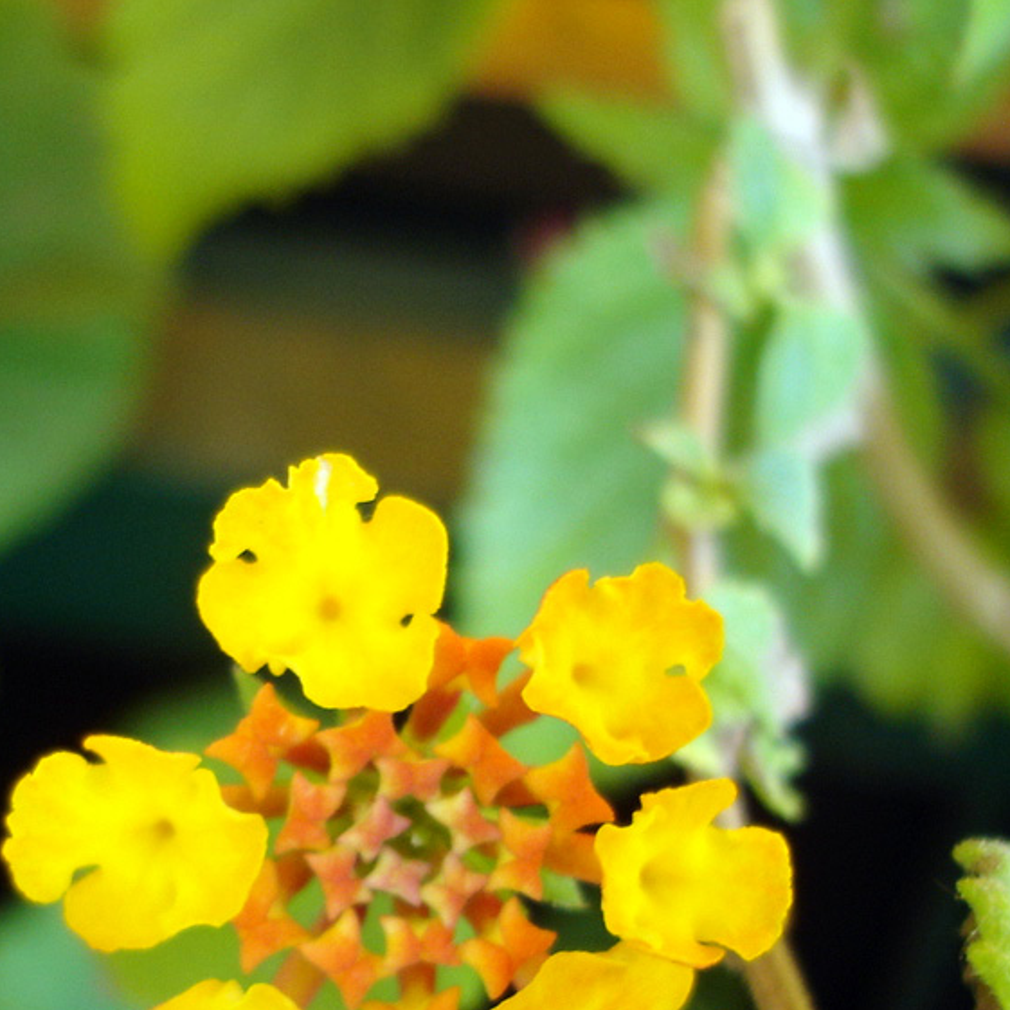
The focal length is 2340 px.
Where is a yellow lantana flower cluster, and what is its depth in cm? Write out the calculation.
Pixel: (413, 841)
Opposite edges: (45, 758), (778, 931)
Apparent size = sqrt((778 - 45)^2 + (931 - 758)^2) = 753 px
Actual size ≈ 2.6 cm
Distance = focal length * actual size / apparent size = 2340 * 2.6 / 753 = 8.1 cm
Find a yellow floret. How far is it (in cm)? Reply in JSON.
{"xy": [130, 845], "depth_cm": 8.2}
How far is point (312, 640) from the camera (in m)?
0.081
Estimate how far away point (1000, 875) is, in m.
0.084
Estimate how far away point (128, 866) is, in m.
0.082
